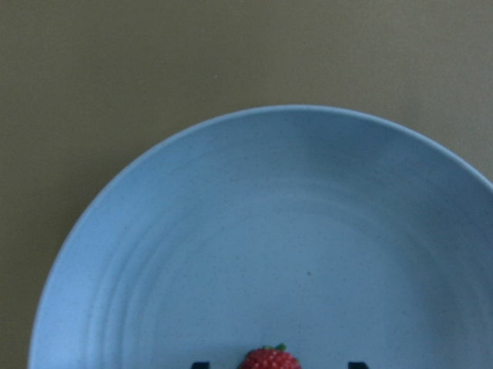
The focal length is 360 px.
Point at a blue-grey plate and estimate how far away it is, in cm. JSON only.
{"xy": [319, 230], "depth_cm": 17.6}
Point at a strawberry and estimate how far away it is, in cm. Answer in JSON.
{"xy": [266, 357], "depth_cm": 16.5}
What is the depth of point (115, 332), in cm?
17.1
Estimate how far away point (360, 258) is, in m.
0.172
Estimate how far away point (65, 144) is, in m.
0.197
